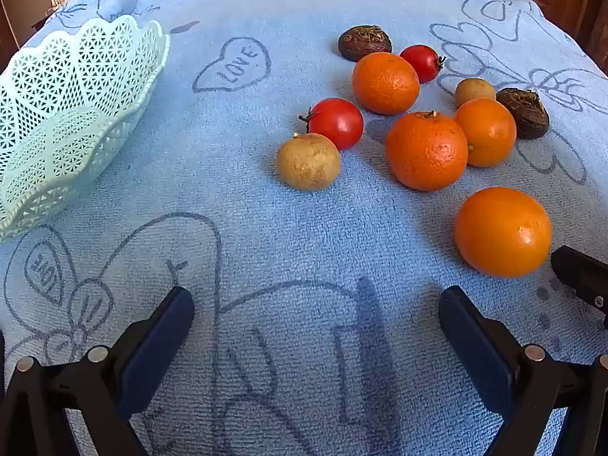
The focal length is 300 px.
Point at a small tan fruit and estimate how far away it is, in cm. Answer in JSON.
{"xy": [307, 162], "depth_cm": 12.2}
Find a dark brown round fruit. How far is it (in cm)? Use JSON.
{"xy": [359, 42], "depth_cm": 19.6}
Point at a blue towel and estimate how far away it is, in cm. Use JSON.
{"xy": [315, 381], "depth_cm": 9.0}
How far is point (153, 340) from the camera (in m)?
0.074
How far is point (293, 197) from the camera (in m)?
0.138
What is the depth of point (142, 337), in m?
0.072
